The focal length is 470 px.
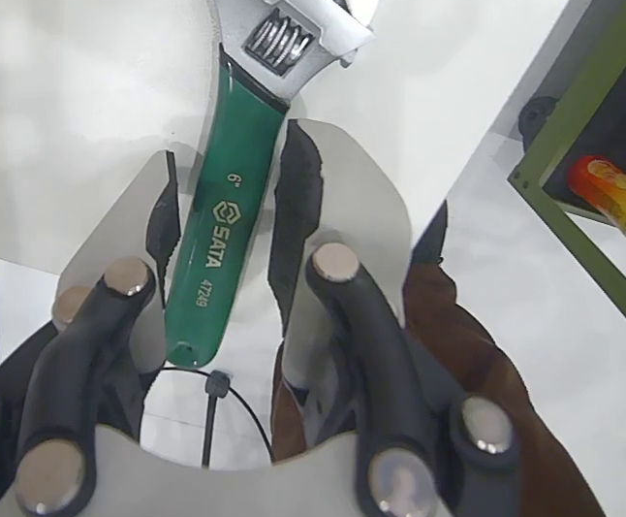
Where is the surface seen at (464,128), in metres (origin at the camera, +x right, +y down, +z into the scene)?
(0.039, -0.033, 0.122)

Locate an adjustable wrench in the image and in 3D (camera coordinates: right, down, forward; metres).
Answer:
(271, 37), at (-0.009, -0.049, 0.097)

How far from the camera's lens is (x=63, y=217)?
135 mm

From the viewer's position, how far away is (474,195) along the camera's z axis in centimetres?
89.5

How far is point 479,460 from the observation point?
7.4 cm

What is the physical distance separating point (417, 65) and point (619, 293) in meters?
0.54

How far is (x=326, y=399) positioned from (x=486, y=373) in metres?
0.63

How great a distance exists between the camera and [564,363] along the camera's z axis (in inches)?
48.41

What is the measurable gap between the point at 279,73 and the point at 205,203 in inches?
1.52

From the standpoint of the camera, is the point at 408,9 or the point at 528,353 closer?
the point at 408,9

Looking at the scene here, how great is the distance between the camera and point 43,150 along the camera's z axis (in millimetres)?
120

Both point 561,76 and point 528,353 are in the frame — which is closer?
point 561,76

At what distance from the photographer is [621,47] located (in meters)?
0.59

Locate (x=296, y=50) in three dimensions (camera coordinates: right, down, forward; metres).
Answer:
(-0.004, -0.046, 0.100)

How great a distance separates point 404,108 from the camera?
11.8 cm

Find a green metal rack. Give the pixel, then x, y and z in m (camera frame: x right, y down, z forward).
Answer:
[613,56], at (0.386, -0.253, 0.600)

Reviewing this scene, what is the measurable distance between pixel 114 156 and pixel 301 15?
6.6cm

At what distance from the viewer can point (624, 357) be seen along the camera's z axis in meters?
1.24

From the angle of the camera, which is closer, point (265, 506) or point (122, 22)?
point (265, 506)
